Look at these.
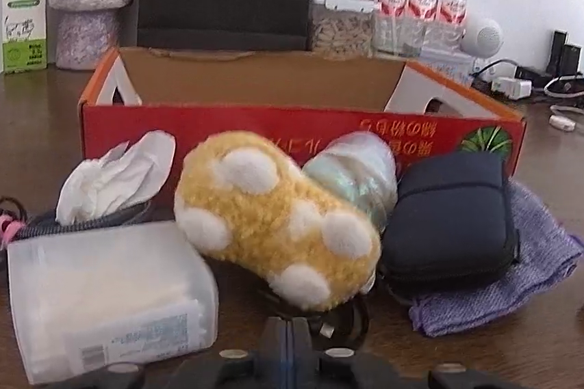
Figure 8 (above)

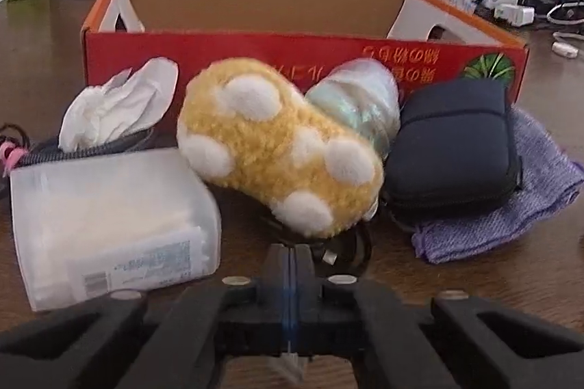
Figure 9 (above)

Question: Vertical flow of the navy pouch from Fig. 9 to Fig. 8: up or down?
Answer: Down

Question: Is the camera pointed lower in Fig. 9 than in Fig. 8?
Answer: Yes

